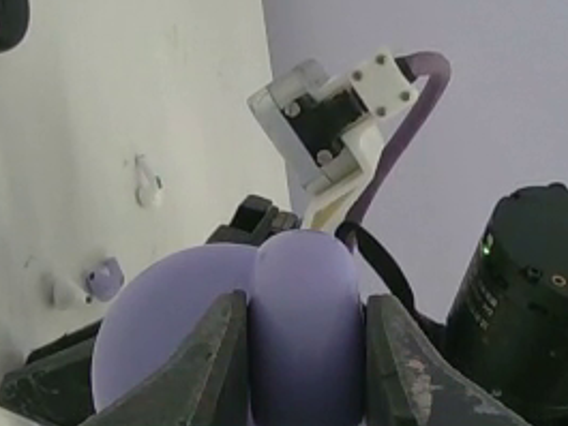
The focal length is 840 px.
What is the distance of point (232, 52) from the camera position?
74.1 cm

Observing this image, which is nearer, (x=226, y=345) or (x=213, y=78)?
(x=226, y=345)

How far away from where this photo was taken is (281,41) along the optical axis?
93.9cm

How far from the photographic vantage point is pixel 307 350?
5.39 inches

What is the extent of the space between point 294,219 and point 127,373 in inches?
6.66

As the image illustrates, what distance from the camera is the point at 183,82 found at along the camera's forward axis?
59.9cm

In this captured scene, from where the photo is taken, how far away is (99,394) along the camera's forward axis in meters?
0.164

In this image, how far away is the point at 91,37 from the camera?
0.465m

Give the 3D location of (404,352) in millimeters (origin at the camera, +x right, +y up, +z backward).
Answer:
(16, -19, -112)

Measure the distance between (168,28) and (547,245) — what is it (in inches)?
15.57

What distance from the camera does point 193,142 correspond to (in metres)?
0.605

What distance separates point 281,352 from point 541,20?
0.813 meters

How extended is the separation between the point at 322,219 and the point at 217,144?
0.380 meters

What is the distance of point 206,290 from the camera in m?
0.164

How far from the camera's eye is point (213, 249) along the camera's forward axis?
0.563 feet

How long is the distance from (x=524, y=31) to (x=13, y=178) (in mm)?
652

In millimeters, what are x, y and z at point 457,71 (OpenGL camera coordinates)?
(187, 152, -889)

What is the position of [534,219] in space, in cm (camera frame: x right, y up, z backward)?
(7.8, -0.2, -25.9)

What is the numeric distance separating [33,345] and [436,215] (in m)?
0.596
